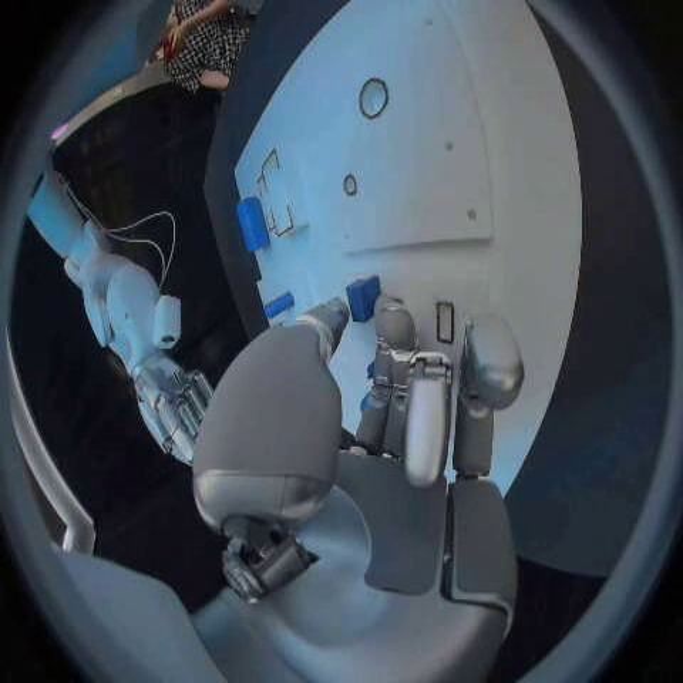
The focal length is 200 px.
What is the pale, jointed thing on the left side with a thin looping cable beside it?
It is a robot arm with a fingered hand.
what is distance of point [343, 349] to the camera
220 millimeters
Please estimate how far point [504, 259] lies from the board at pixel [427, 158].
61 millimeters
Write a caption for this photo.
A grey robotic hand reaches toward a small blue block on a pale tabletop, with another robot arm nearby.
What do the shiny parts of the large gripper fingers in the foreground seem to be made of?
Metal or glossy silver plastic
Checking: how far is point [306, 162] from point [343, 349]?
160 millimeters
